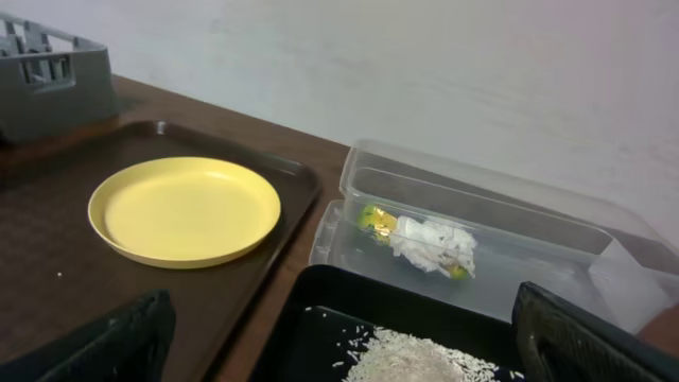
Quick one: pixel x=77, y=180 nearer the lens than pixel x=577, y=188?
=> yes
Checking: how far is pixel x=115, y=153 from my camera right now in centimetres? Round it.
=> ~44 centimeters
How far does pixel x=45, y=198 lie from the point of view of this shot in centimetres? Round it.
=> ~35 centimeters
Give the range difference of pixel x=92, y=75 relative to pixel x=395, y=205. Give it in centimetres. Round it.
=> ~12 centimeters
Could you estimate how far pixel x=62, y=169 is from the camera in centimetres? Round it.
=> ~39 centimeters
Q: distance between pixel x=577, y=188 and pixel x=395, y=205 in centimetres? Round it.
=> ~38 centimeters
